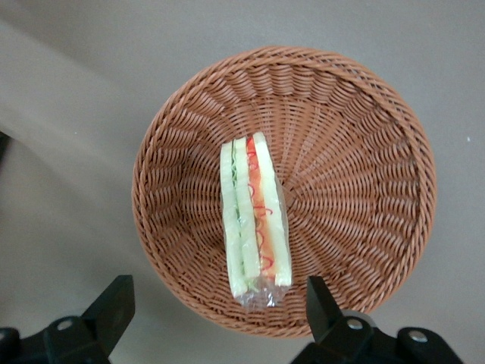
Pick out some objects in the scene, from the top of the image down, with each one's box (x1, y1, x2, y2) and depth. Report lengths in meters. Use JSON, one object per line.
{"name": "brown wicker basket", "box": [133, 47, 436, 337], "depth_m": 0.311}
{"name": "wrapped sandwich", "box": [221, 133, 292, 309], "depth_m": 0.245}

